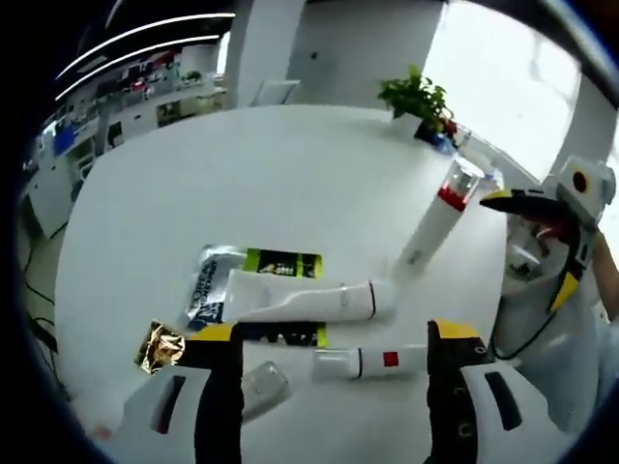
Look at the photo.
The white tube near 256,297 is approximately 1.7 in in width.
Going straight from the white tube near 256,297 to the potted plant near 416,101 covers 37.3 in.
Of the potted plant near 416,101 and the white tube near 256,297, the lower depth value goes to the white tube.
